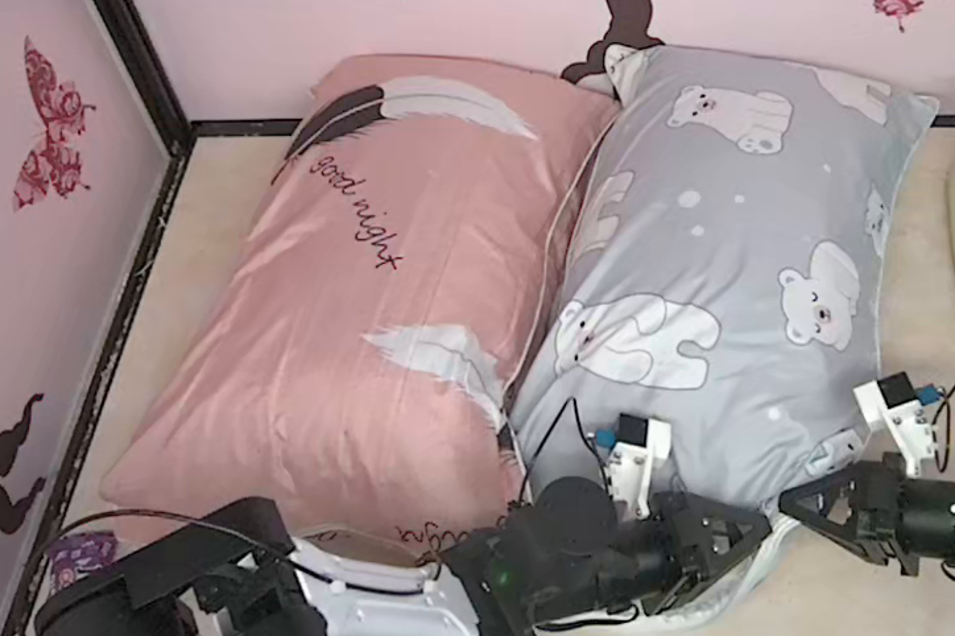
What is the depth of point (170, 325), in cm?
105.3
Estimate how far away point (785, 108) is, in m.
1.045
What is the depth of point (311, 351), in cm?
85.9
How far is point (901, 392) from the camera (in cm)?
77.3
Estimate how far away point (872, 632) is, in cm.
84.5
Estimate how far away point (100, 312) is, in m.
1.110
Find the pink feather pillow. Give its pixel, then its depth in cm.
(348, 346), 84.4 cm
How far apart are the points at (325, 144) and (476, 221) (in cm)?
20.5
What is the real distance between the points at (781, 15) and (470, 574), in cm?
78.4
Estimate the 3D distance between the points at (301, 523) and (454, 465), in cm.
16.5
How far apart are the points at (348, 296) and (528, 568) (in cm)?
35.4
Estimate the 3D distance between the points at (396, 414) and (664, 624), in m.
0.291
